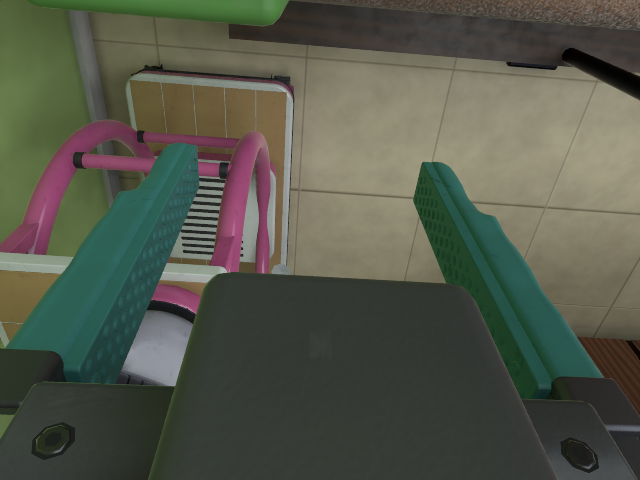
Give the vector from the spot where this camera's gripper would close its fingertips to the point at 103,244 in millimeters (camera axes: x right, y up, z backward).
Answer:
(-47, -26, 62)

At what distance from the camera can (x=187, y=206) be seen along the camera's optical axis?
0.493ft

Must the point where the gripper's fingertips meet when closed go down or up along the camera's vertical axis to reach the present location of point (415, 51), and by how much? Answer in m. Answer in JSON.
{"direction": "up", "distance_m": 0.491}

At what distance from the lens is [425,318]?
0.05 m

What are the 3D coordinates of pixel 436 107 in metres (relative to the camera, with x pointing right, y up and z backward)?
(0.398, 0.453, -1.534)

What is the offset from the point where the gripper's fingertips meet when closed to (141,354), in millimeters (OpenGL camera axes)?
(-239, -180, -443)

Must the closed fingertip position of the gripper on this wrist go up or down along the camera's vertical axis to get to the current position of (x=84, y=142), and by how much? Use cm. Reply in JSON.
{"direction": "up", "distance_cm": 17.3}

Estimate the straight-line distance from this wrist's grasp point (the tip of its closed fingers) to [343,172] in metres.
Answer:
1.52

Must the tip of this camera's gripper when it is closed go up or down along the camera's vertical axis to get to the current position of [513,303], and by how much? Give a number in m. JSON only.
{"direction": "down", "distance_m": 0.039}

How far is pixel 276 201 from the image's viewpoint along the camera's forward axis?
152.4cm

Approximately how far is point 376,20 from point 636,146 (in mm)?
1099

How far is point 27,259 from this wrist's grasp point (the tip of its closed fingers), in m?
0.67

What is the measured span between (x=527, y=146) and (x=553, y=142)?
0.295 feet

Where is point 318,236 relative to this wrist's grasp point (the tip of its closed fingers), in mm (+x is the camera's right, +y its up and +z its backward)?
(-2, -10, -1664)

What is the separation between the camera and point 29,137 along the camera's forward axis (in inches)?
45.86

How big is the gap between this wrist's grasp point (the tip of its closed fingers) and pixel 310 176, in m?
1.53

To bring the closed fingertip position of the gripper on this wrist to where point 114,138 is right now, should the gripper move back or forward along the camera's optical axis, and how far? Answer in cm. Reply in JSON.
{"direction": "forward", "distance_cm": 89.3}

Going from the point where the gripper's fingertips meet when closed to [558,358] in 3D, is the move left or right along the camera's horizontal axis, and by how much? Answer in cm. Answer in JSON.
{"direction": "right", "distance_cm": 5.0}

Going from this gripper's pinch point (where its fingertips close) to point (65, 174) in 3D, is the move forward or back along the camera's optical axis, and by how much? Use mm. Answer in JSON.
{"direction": "forward", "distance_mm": 677}

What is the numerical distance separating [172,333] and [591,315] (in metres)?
2.05
